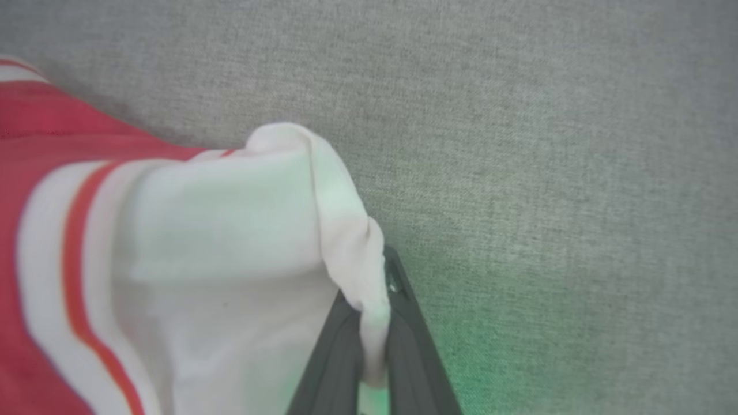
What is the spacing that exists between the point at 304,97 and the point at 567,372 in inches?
5.46

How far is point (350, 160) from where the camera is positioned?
10.5 cm

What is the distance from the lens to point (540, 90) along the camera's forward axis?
11.5 cm

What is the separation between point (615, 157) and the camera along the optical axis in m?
0.112

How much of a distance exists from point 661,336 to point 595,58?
0.115 metres

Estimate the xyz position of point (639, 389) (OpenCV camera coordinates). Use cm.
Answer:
(9.9, 6.7, 9.8)

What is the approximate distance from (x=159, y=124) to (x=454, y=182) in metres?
0.112

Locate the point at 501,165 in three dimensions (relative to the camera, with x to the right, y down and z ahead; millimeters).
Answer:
(51, -16, 108)

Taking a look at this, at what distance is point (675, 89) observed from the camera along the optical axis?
0.121 m

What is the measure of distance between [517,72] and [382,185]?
74 mm

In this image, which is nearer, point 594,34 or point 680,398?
point 680,398

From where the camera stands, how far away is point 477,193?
106mm

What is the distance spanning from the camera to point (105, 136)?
9.4cm

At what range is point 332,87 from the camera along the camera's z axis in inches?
4.32

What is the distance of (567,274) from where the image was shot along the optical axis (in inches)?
4.06

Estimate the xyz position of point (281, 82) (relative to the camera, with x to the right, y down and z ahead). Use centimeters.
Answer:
(-3.3, -4.8, 10.9)

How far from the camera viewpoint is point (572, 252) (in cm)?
10.4
